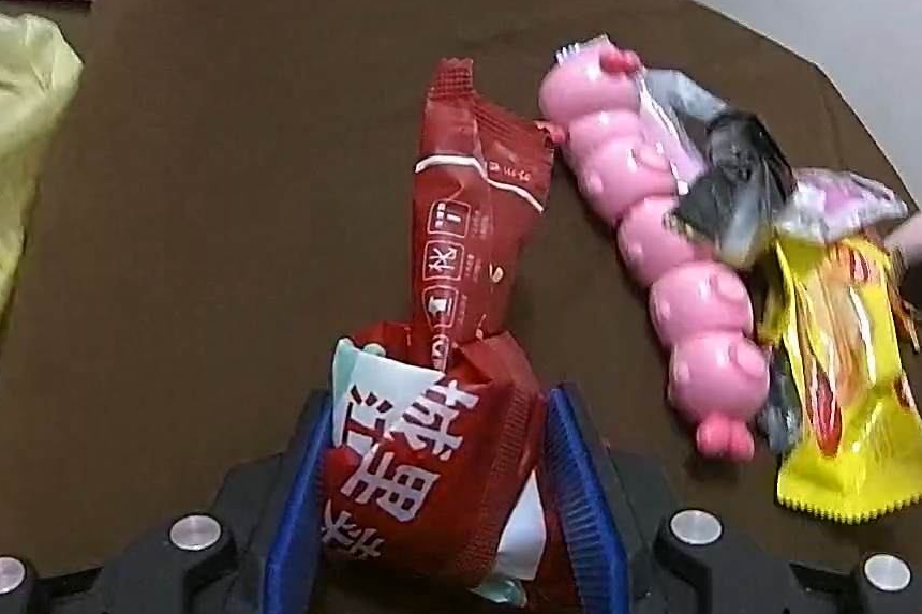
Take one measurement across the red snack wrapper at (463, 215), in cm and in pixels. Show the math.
Real span ≈ 2.6 cm
Opposite edges: (413, 208), (533, 227)
Span in pixels = √((533 − 413)² + (227 − 208)²) = 121 px
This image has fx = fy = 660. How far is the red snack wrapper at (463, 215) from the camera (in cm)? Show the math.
Distance from the camera = focal length × real span / span in pixels = 660 × 2.6 / 121 = 14.2 cm
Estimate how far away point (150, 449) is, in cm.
11.7
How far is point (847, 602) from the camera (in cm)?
6.2
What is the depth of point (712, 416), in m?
0.164
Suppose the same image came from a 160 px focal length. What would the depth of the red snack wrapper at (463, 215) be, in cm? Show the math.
Distance from the camera = focal length × real span / span in pixels = 160 × 2.6 / 121 = 3.4 cm
